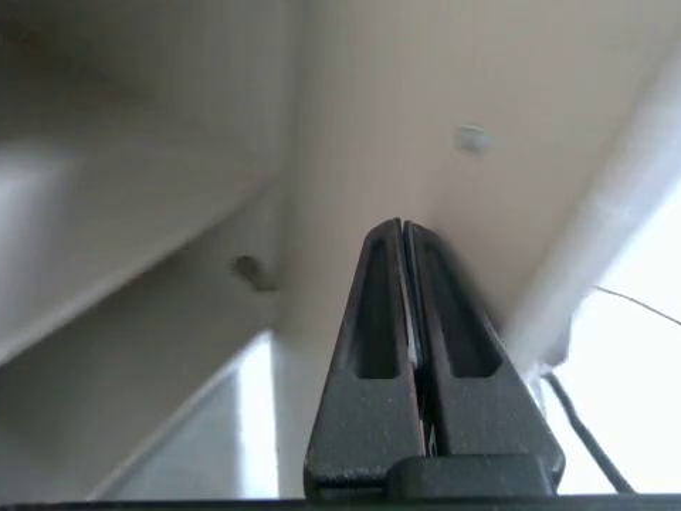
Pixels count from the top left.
* **3D dist pixel (65, 402) to pixel (202, 87):** 41.3cm
* **distance camera to pixel (180, 205):** 46.8cm
* **camera depth of pixel (109, 159):** 50.2cm
* **pixel (65, 402) depth (from camera):** 57.7cm
* **pixel (278, 92) vs pixel (48, 425) nearer:** pixel (278, 92)
* **depth to pixel (251, 205):** 57.6cm
